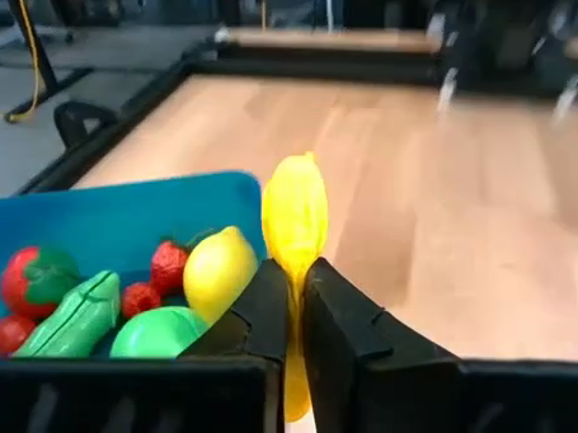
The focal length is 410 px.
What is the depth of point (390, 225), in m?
0.290
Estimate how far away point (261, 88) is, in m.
0.487
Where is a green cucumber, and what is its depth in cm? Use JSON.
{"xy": [76, 319], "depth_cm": 20.9}
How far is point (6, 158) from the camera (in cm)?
212.8
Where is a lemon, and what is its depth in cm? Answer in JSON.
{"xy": [217, 271], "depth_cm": 22.0}
